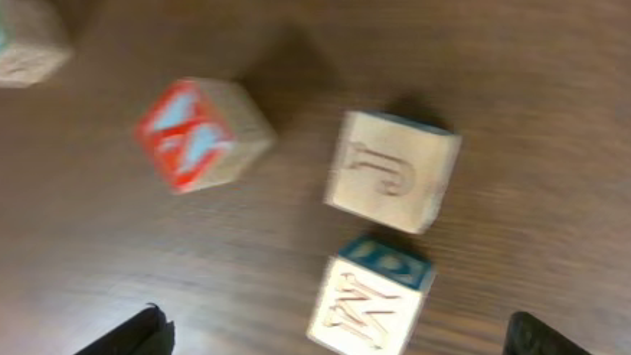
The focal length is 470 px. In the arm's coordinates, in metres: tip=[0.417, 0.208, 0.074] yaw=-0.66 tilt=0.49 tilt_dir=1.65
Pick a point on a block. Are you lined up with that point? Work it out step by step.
Block: at (378, 279)
Where the gripper would land: (407, 246)
Error right in the picture ≈ -0.005 m
Error up in the picture ≈ -0.005 m
Picture right, in the arm's axes = (cos(yaw), sin(yaw)) = (cos(-0.66), sin(-0.66)) = (0.790, -0.613)
Picture up, in the arm's axes = (-sin(yaw), cos(yaw)) = (0.613, 0.790)
Move = error right × picture right + error up × picture up = -0.005 × (0.790, -0.613) + (-0.005) × (0.613, 0.790) = (-0.007, -0.001) m
Goal = tip + move = (0.417, 0.208) + (-0.007, -0.001) = (0.410, 0.207) m
Distance to move = √((-0.007)² + (-0.001)²) = 0.007 m
Lined up (within 0.02 m)? 0.007 < 0.02, so yes
